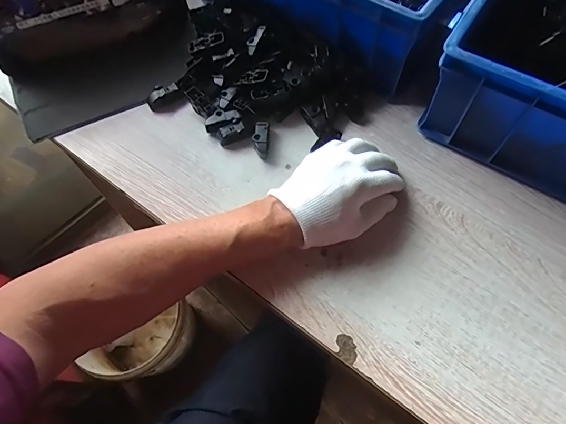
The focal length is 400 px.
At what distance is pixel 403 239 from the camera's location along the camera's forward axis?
424mm

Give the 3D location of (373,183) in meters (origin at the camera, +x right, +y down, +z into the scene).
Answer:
(0.088, -0.028, 0.387)

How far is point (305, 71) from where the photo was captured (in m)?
0.487

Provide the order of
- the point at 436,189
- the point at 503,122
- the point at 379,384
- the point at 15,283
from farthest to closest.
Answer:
the point at 436,189
the point at 503,122
the point at 379,384
the point at 15,283

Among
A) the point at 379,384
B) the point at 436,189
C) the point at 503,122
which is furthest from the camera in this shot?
the point at 436,189

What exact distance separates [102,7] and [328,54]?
0.305m

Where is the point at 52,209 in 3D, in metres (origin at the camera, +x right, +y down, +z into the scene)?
(-0.746, -0.009, 1.307)

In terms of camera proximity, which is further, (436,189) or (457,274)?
(436,189)

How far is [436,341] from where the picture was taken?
376 mm

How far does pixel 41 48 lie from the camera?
53.4 cm

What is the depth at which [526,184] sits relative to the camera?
45.1 cm

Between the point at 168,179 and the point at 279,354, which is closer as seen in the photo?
the point at 168,179

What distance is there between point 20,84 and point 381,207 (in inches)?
18.97

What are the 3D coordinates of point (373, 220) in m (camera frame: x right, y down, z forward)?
(0.094, 0.009, 0.410)

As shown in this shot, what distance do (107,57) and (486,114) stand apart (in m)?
0.505

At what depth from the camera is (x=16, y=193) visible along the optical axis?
1237mm

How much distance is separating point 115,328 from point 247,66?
0.329 m

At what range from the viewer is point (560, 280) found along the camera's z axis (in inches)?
15.55

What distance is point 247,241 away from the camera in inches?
14.82

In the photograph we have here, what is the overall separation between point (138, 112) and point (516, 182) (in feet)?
1.525

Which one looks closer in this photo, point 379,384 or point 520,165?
point 379,384

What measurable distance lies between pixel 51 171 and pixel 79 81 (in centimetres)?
83.8

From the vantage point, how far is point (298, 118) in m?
0.494
